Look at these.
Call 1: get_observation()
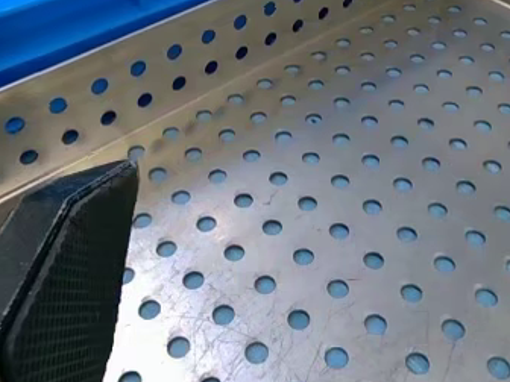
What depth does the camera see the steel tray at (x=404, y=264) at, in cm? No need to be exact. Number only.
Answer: 19
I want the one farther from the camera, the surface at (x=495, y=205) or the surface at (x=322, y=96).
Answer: surface at (x=322, y=96)
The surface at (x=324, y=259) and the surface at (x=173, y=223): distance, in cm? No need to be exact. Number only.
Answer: 5
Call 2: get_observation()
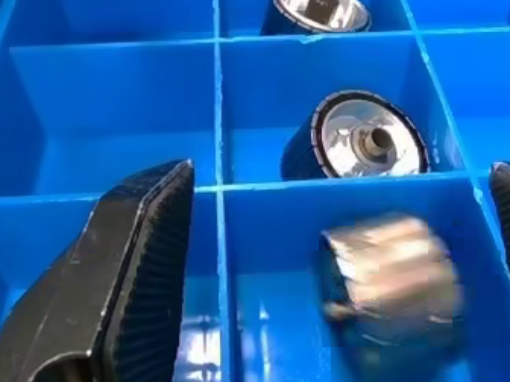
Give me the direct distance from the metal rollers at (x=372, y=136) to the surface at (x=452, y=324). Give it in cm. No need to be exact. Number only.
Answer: 4
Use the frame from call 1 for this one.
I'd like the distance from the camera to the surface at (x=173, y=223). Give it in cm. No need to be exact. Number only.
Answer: 20
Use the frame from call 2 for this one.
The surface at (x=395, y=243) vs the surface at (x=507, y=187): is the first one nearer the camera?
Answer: No.
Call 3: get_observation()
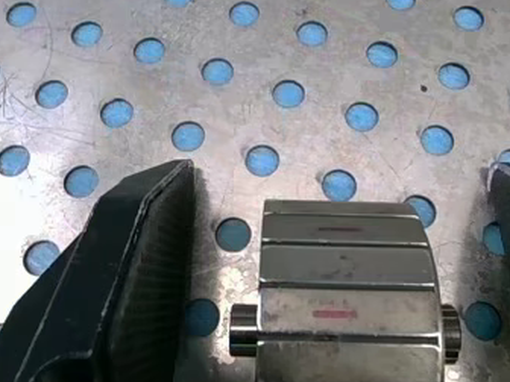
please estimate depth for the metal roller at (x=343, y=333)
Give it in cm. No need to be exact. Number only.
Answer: 7
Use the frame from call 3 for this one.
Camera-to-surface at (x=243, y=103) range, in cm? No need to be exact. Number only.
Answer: 12
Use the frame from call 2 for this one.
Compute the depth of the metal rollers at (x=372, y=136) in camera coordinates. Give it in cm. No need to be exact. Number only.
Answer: 14
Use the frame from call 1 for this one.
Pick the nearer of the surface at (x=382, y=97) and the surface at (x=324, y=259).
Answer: surface at (x=324, y=259)
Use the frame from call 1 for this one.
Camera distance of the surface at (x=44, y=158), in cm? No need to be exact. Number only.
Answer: 21
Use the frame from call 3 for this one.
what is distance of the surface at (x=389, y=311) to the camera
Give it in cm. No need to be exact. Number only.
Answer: 8
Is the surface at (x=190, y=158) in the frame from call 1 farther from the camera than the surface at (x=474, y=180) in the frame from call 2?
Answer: Yes.
